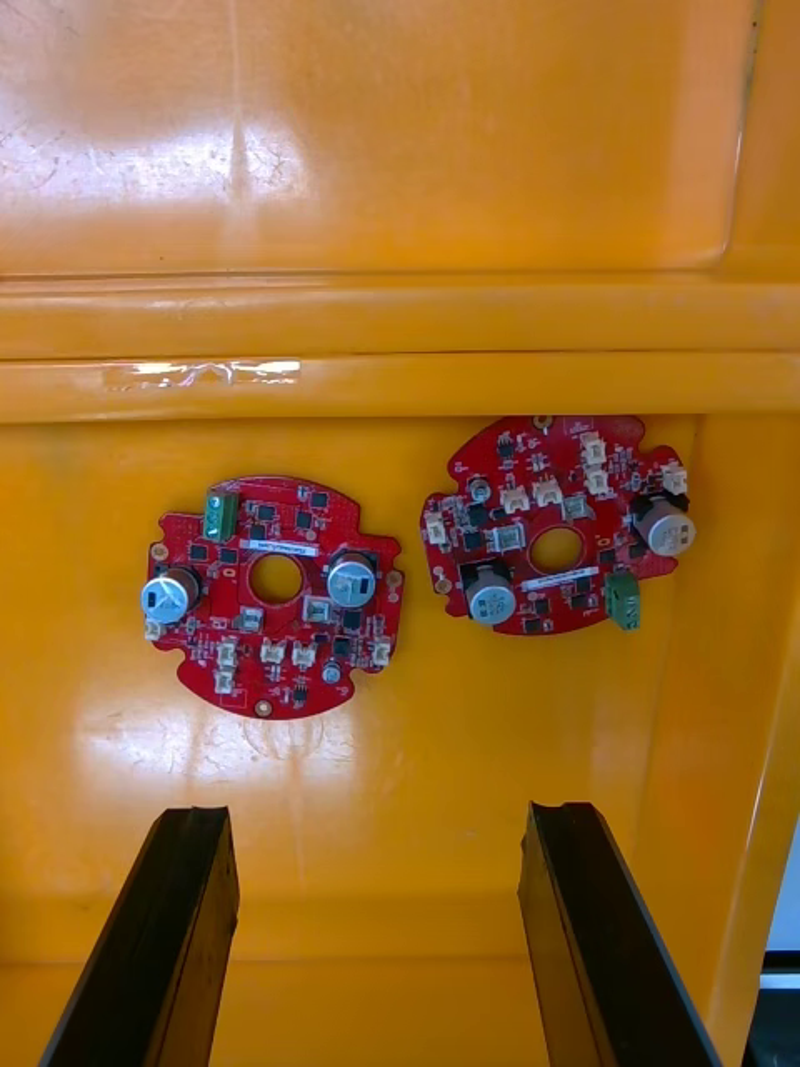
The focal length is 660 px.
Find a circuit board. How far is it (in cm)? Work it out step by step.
Position in the image: (237, 651)
Edges: (149, 580), (398, 615)
Size in pixels = √((398 − 149)² + (615 − 580)²) = 251 px
Real size ≈ 8.7 cm
Depth = focal length × real size / size in pixels = 660 × 8.7 / 251 = 22.9 cm
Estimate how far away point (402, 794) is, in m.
0.28
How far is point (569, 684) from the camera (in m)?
0.26
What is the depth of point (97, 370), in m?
0.16
